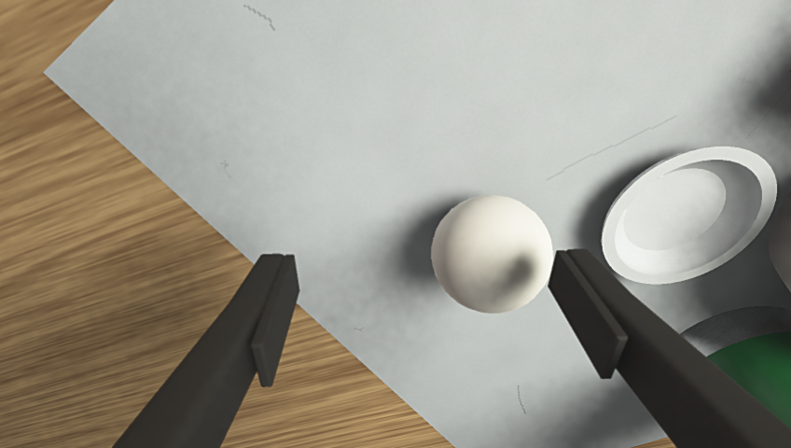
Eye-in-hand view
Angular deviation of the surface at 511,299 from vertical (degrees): 78
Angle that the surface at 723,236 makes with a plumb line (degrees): 44
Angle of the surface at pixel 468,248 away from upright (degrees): 40
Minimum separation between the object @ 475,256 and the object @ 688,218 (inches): 1.0
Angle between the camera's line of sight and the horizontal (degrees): 57
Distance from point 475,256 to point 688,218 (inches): 3.7
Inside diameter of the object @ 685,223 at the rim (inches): 1.9
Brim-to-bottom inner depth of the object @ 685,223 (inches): 0.3
